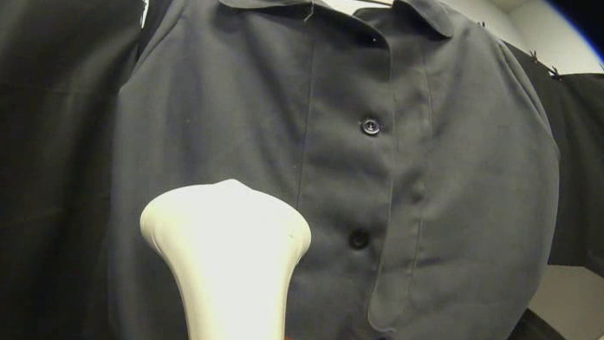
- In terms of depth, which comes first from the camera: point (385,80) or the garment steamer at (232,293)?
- the garment steamer at (232,293)
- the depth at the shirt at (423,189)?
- 23.1 centimetres
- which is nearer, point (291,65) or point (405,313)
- point (405,313)
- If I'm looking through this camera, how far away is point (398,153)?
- 23.3 centimetres
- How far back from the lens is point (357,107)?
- 23.9 centimetres
